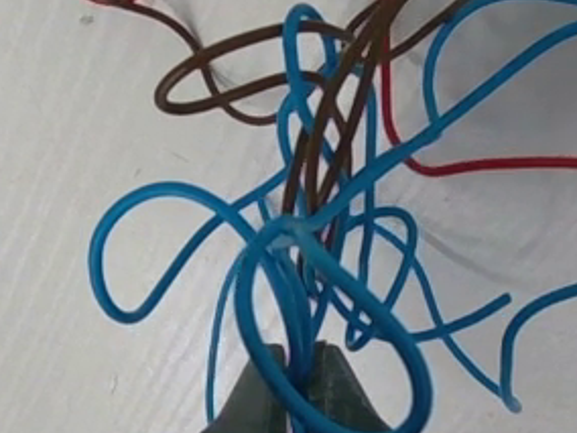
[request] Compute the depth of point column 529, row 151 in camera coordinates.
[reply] 17.6 cm.
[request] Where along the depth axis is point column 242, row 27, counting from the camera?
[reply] 18.7 cm.
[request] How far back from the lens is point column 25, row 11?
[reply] 20.3 cm.
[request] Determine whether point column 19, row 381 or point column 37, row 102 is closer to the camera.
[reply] Point column 37, row 102.
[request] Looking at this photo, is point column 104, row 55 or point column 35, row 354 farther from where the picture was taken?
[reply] Point column 35, row 354.
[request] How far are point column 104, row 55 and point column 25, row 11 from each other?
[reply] 2.1 cm.
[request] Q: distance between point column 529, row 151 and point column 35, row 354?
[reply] 15.3 cm.
